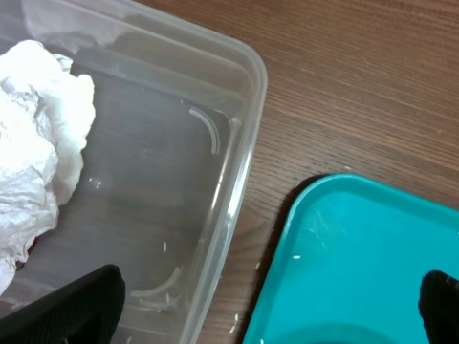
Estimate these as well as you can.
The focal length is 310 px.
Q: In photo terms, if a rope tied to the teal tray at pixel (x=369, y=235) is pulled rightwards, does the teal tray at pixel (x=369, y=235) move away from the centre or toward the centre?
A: Away from the centre
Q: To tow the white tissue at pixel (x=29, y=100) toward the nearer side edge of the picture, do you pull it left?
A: Yes
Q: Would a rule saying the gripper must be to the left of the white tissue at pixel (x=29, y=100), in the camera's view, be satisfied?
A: No
